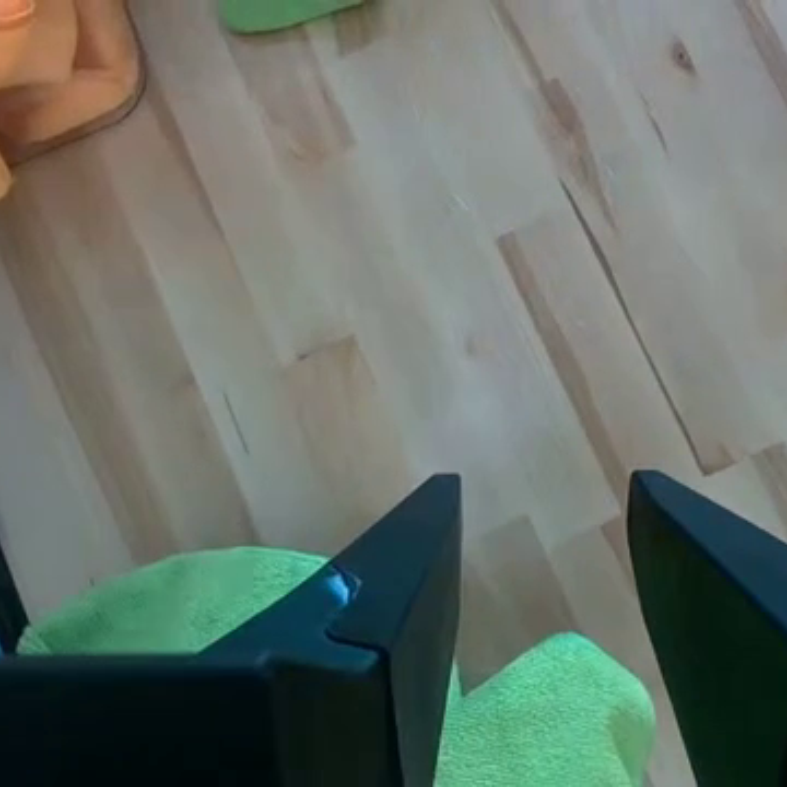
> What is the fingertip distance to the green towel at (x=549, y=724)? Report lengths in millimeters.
178 mm
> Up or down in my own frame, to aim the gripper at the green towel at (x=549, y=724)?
down
